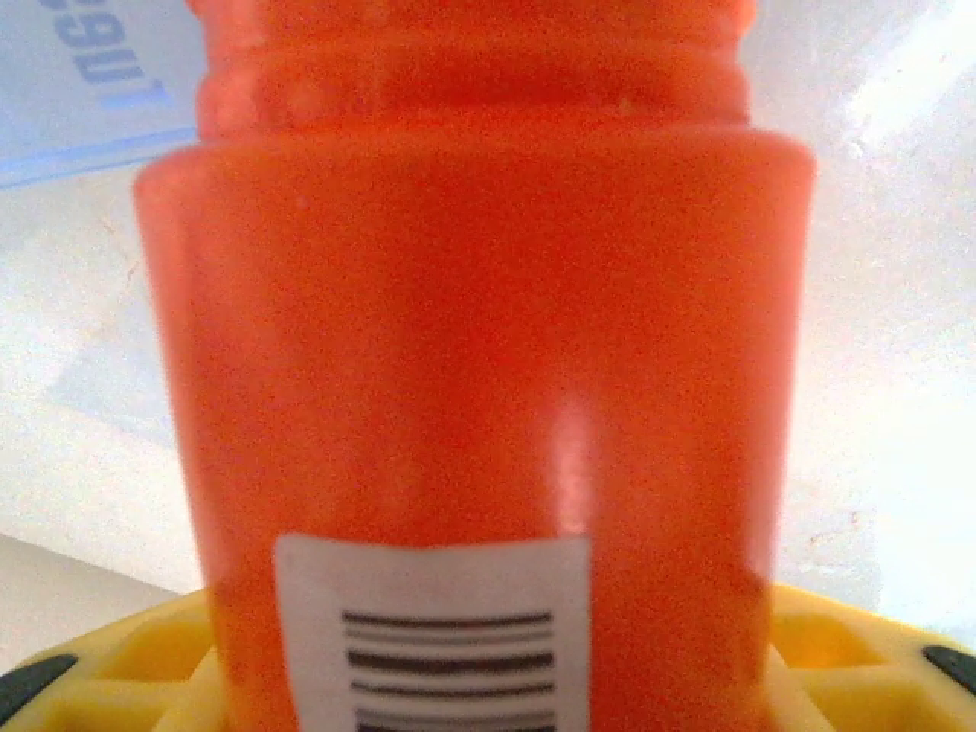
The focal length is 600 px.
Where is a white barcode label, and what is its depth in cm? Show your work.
Location: (452, 639)
Edges: (282, 633), (589, 633)
Apparent span = 589 - 282 = 307 px
True span ≈ 2.7 cm
Distance from the camera = focal length × true span / apparent span = 600 × 2.7 / 307 = 5.3 cm
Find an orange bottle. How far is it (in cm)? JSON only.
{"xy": [476, 244], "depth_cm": 4.3}
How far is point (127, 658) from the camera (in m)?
0.065
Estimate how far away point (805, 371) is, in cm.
12.1
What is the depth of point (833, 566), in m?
0.184
